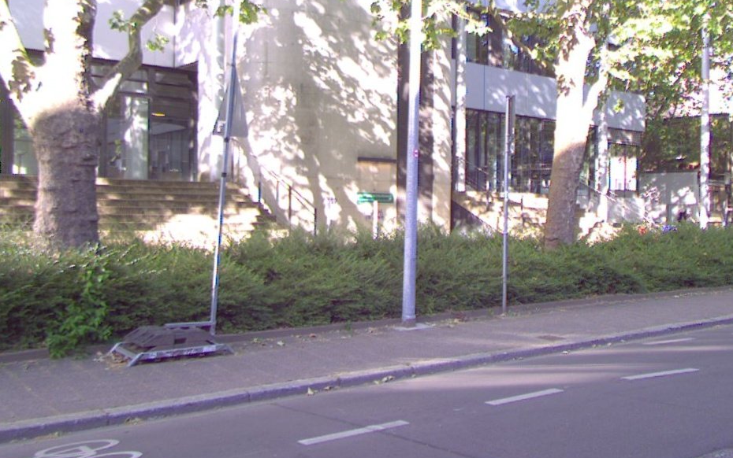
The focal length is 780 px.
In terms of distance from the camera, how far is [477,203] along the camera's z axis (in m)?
22.9

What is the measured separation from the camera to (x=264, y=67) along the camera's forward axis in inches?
752

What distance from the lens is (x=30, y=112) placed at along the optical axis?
863 cm

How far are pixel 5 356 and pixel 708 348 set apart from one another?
7.82m

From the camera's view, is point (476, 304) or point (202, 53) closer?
point (476, 304)

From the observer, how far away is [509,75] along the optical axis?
101 feet

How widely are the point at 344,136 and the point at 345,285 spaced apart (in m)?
10.3

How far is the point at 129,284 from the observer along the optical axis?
27.7 feet

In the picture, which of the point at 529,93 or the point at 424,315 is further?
the point at 529,93

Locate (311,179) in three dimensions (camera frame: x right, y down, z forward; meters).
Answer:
(-1.35, -1.19, 19.42)

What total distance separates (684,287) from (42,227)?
464 inches

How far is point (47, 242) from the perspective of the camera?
8.58 m

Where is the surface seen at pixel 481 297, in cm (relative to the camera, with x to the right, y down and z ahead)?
(171, 98, 1166)

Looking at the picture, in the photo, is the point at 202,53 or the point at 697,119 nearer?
the point at 202,53

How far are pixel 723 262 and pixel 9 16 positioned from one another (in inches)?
563

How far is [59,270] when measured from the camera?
8120mm

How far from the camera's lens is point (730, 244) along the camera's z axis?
56.5ft

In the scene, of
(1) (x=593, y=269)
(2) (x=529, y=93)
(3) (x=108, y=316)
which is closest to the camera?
(3) (x=108, y=316)

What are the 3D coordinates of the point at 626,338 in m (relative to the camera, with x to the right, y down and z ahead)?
(3.54, 1.43, 10.52)

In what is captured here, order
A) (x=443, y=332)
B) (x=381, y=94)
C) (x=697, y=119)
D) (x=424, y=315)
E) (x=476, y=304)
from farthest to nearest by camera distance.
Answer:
1. (x=697, y=119)
2. (x=381, y=94)
3. (x=476, y=304)
4. (x=424, y=315)
5. (x=443, y=332)

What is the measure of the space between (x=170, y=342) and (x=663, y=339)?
6332 mm

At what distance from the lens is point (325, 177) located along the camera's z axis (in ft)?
64.5

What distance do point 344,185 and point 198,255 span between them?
34.6ft
